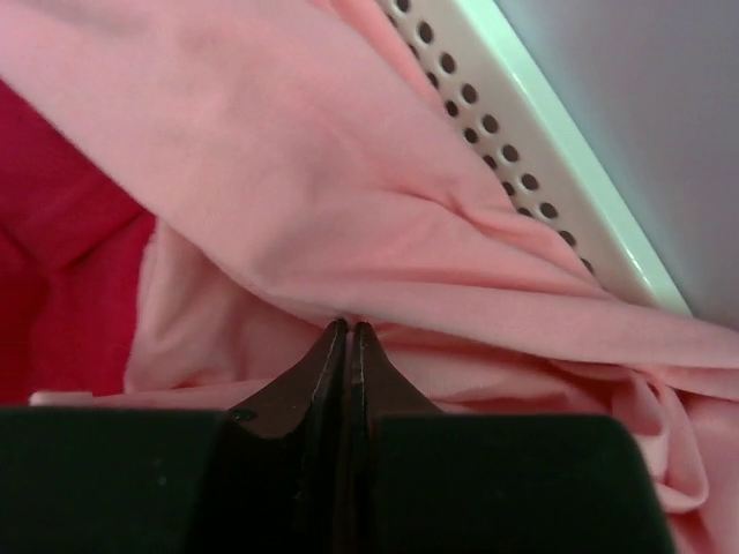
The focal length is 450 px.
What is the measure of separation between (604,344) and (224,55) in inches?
5.13

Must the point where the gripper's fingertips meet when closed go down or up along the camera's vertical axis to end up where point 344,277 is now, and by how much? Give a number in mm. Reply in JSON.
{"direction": "up", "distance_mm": 18}

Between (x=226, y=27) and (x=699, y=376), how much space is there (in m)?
0.165

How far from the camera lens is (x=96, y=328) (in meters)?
0.162

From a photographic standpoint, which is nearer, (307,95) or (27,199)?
(307,95)

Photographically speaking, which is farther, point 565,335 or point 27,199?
point 27,199

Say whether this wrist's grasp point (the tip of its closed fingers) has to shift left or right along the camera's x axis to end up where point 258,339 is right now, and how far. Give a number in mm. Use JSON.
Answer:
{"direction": "left", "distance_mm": 31}

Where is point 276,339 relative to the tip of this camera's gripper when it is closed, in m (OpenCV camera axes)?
(-0.025, 0.002, 0.004)

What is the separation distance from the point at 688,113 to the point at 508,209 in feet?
0.170

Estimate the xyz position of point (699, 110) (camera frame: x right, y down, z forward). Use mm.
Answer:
(78, -41, 106)

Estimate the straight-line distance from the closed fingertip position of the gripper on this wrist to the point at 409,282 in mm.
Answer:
30

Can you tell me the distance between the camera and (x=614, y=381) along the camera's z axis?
0.458 feet

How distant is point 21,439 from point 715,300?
6.75 inches

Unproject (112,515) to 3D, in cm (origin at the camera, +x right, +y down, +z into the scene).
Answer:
(-1.7, 1.5, 2.9)

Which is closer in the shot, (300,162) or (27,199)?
(300,162)

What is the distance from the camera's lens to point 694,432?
0.454ft

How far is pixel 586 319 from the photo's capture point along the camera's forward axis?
0.427 feet

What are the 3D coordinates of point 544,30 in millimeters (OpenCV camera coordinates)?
(49, -71, 126)

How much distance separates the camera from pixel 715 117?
0.104 metres

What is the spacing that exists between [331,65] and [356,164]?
1.06 inches

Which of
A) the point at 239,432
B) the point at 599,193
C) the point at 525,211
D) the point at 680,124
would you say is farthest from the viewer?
the point at 525,211

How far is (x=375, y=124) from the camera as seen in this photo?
0.417 ft

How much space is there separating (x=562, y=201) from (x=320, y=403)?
106 mm

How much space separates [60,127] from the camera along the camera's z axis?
0.400 feet

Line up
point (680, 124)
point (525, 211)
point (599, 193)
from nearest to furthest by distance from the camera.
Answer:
point (680, 124), point (599, 193), point (525, 211)

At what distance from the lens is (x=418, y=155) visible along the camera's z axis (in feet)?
0.432

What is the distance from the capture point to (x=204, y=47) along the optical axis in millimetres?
115
